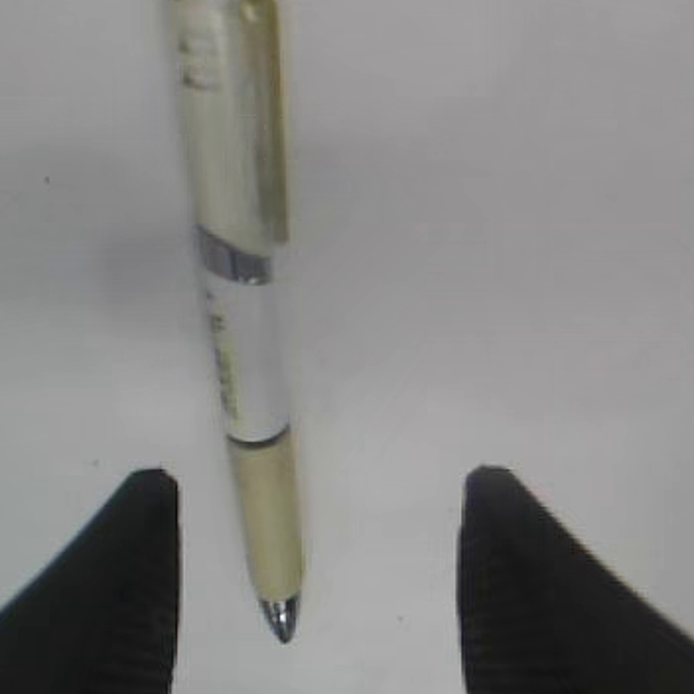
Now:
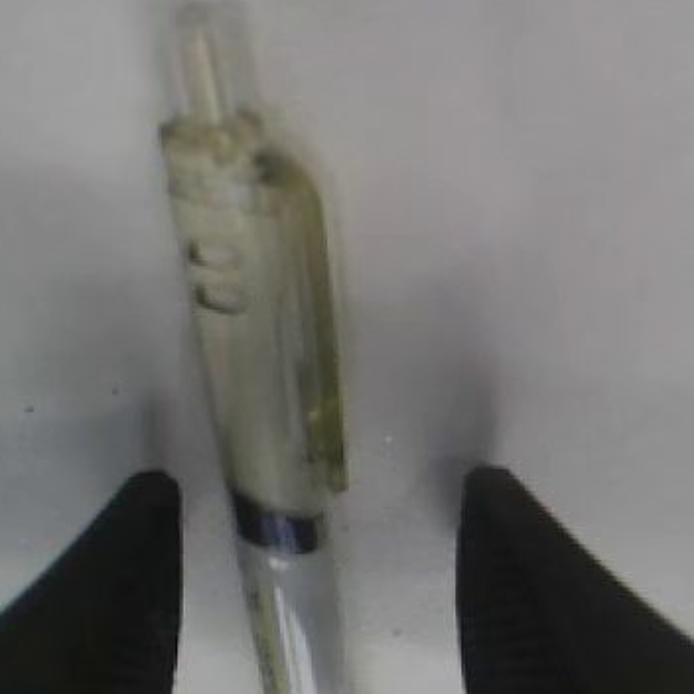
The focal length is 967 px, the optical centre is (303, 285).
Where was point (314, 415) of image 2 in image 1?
[266, 180]
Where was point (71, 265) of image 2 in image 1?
[86, 56]
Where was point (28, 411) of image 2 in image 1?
[47, 174]
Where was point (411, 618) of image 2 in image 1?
[331, 349]
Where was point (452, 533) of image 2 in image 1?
[364, 281]
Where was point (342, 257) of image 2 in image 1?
[290, 58]
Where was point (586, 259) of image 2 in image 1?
[468, 67]
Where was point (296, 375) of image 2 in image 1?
[254, 144]
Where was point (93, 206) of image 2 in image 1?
[105, 9]
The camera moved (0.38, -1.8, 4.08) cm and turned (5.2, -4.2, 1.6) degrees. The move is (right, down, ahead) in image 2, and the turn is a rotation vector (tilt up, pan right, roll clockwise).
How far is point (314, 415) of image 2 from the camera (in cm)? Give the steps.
Same point in image 1: (266, 180)
Lens distortion: small
Without the rotation = (266, 180) rotated by (-5.2, 4.2, -1.6) degrees = (335, 268)
Disparity in y = 268 - 415 = -147 px
Pixels from centre = 268 - 285 = -17 px
Depth = (focal length * move down - pixels from centre * move ahead) / disparity = (967 * (-1.8) - (-17) * 4.08) / (-147) = (-1740.6 - (-69.36)) / (-147) = -1671.24 / (-147) = 11.4 cm
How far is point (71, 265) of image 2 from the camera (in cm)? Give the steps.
Same point in image 1: (86, 56)
Lens distortion: small
Without the rotation = (86, 56) rotated by (-5.2, 4.2, -1.6) degrees = (157, 154)
Disparity in y = 154 - 265 = -111 px
Pixels from centre = 154 - 285 = -131 px
Depth = (focal length * move down - pixels from centre * move ahead) / disparity = (967 * (-1.8) - (-131) * 4.08) / (-111) = (-1740.6 - (-534.48)) / (-111) = -1206.12 / (-111) = 10.9 cm
